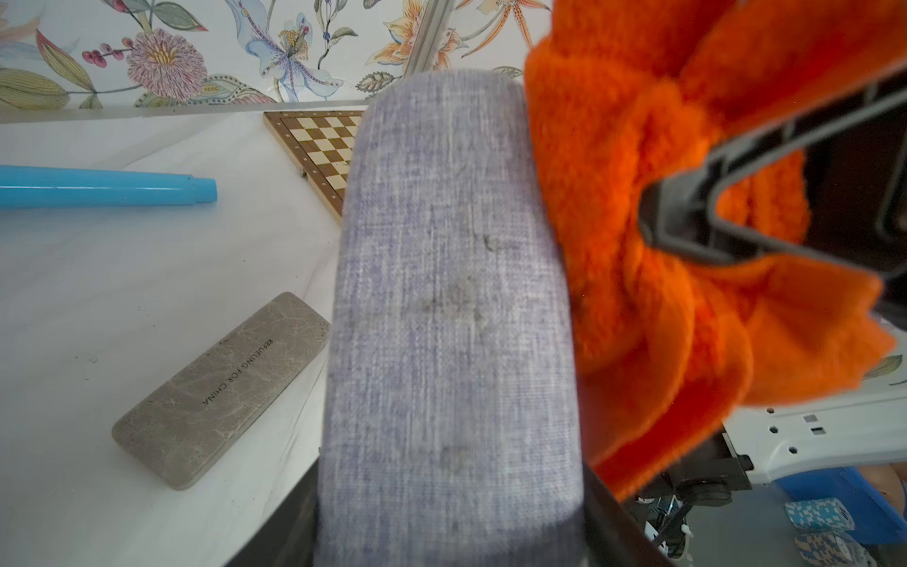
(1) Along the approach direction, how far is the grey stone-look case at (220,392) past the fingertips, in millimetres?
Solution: 128
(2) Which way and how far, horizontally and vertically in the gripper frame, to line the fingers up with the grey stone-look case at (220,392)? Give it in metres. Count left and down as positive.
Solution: [0.186, 0.107]
